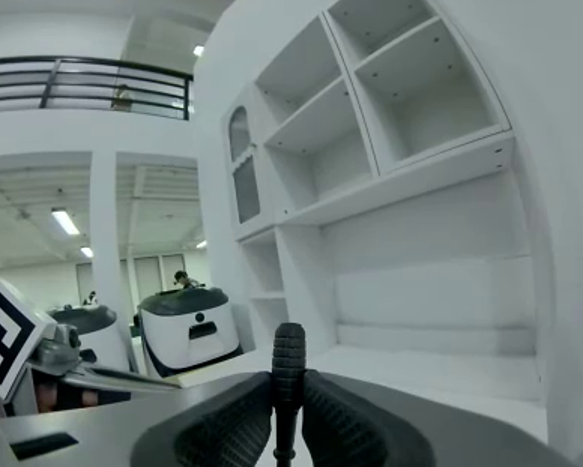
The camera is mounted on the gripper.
At what distance from the camera does pixel 197,338 appear? Give it in cm. A rough figure will do. Write numbers in words. One hundred fifteen centimetres
what's the real distance pixel 132,212 to pixel 248,174
Give it in cm. A rough figure will do. Write numbers in words. Three hundred forty centimetres
Say whether pixel 167,352 is located less than 50 centimetres from the camera that shot this. (Y/N) N
How far into the scene is pixel 248,174, counting from the camera? Give it in cm. A rough figure will do. Write numbers in words. Ninety-six centimetres
Is pixel 356,194 nearer to the point the photo was taken from than pixel 132,212? (Y/N) Y
